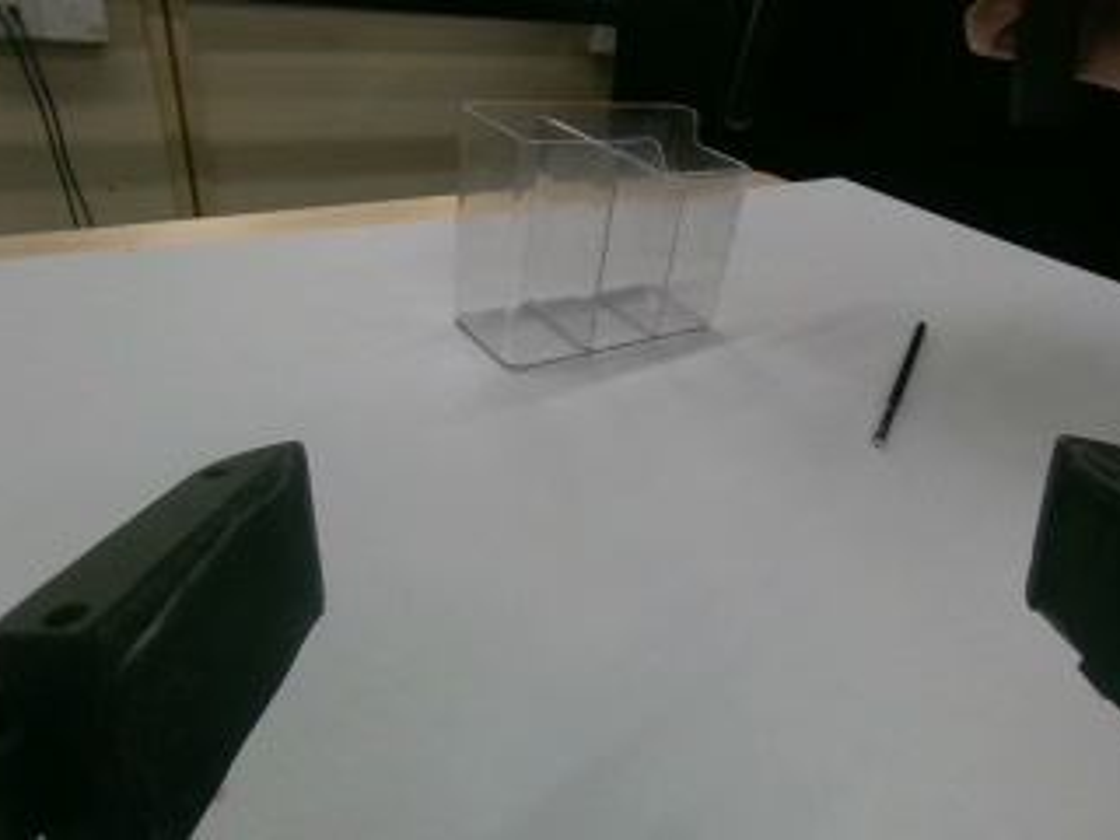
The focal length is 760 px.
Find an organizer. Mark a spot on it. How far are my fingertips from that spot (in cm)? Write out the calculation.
Where the fingertips would meet: at (664, 471), depth ≈ 11.4 cm
Organizer: at (600, 201), depth ≈ 31.5 cm
Forward = object depth − fingertip depth = 31.5 − 11.4 = 20.1 cm
Right of the fingertips ≈ -0.9 cm
Down from the fingertips ≈ -9.9 cm
Total distance = √(forward² + right² + down²) = √(20.1² + (-0.9)² + (-9.9)²) = 22.4 cm
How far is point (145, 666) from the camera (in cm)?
5.9
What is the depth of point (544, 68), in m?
1.738
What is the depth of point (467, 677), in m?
0.202
